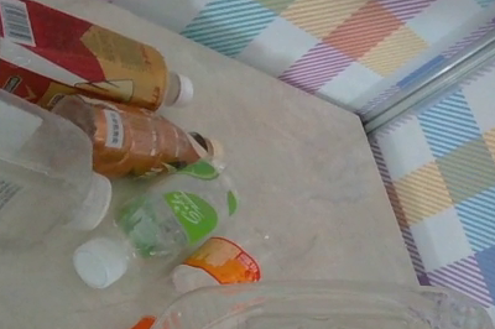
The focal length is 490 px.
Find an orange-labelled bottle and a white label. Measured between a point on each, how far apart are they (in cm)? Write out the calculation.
Orange-labelled bottle: pixel (136, 142), depth ~ 36.1 cm
White label: pixel (114, 120), depth ~ 34.4 cm
Difference in the image plane ~ 1.7 cm
Depth difference = 36.1 - 34.4 = 1.7 cm
Straight-line distance = sqrt(difference in the image plane**2 + depth difference**2) = sqrt(1.7**2 + 1.7**2) = 2.4 cm
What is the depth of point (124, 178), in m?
0.382
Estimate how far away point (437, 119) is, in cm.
84.0
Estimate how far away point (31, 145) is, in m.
0.266
